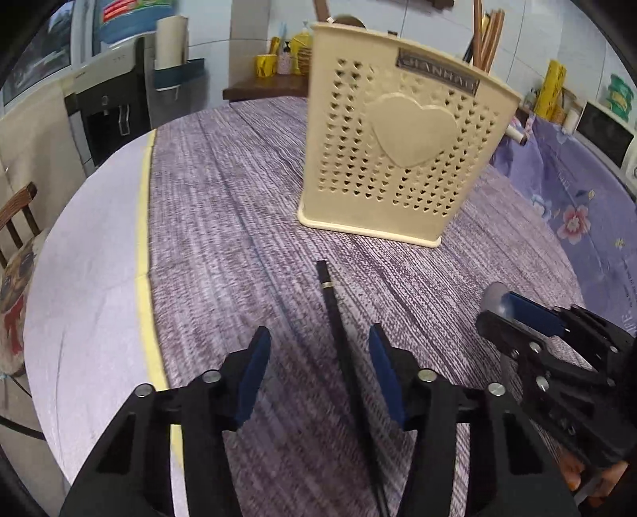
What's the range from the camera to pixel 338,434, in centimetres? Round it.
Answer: ~11 cm
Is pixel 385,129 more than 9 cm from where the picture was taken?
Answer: Yep
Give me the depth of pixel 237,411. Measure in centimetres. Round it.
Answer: ~6 cm
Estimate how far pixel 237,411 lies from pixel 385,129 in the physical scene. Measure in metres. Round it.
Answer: ~0.16 m
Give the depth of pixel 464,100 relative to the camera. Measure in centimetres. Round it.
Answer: ~10 cm
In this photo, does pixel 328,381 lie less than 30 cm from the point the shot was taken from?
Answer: Yep
